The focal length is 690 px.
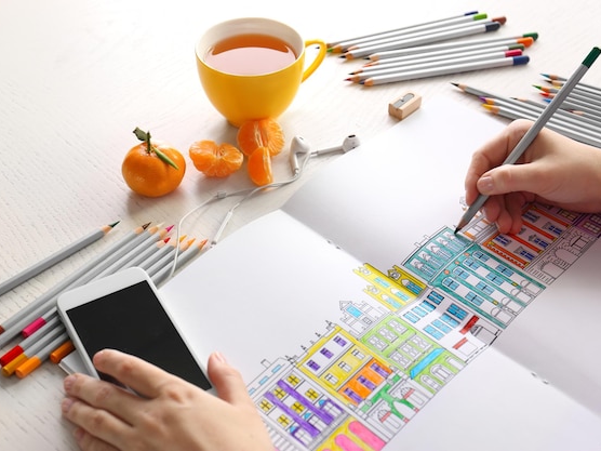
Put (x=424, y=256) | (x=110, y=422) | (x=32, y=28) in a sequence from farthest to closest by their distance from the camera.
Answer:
(x=32, y=28) > (x=424, y=256) > (x=110, y=422)

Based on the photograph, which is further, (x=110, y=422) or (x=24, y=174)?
(x=24, y=174)

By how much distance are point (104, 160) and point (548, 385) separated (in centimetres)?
56

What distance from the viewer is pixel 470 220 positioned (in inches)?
29.7

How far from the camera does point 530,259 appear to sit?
2.37 ft

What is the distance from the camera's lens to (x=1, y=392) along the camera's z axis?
61 centimetres

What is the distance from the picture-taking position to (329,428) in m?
0.57

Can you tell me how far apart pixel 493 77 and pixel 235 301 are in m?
0.52

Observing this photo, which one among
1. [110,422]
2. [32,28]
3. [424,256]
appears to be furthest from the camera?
[32,28]

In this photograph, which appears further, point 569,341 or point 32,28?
point 32,28

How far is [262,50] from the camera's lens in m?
0.86

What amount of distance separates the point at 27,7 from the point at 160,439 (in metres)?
0.84

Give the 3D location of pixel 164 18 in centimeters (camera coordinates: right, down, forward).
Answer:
(-21, -33, 109)

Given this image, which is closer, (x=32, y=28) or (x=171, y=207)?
(x=171, y=207)

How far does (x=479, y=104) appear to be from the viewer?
3.01 ft

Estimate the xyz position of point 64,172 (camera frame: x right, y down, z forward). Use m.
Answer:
(-0.29, -0.06, 0.83)

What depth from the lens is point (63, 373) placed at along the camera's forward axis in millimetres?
619

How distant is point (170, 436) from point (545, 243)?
1.44 feet

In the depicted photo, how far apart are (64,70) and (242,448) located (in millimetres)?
666

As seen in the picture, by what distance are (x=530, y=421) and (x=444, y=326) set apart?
12cm

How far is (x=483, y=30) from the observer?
3.35 feet

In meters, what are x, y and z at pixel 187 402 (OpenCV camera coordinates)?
(-0.09, 0.14, 0.56)

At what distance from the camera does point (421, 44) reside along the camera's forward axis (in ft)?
3.30
